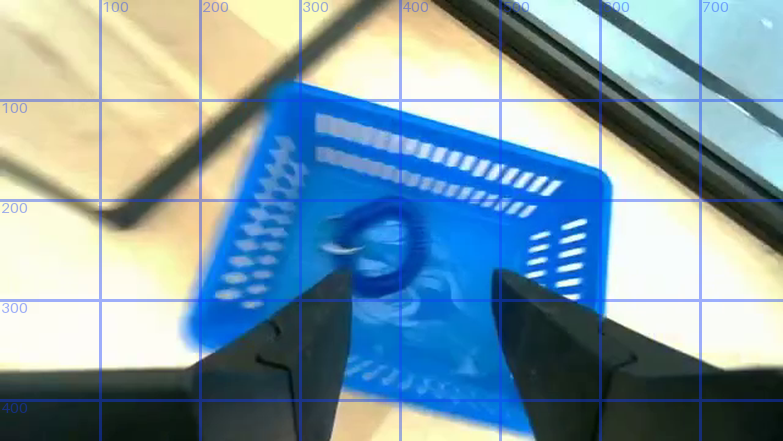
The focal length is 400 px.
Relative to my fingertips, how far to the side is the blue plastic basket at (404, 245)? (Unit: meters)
Best guess: 0.003 m to the left.
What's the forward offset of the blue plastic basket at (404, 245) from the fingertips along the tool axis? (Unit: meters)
0.098 m forward.
